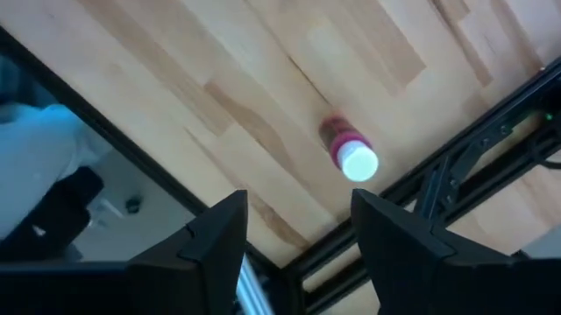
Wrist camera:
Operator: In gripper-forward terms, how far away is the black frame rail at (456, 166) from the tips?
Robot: 16.0 cm
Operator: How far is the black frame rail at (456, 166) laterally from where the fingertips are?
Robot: 16.2 cm right
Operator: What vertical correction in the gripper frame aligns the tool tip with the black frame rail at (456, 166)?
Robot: 5.3 cm down
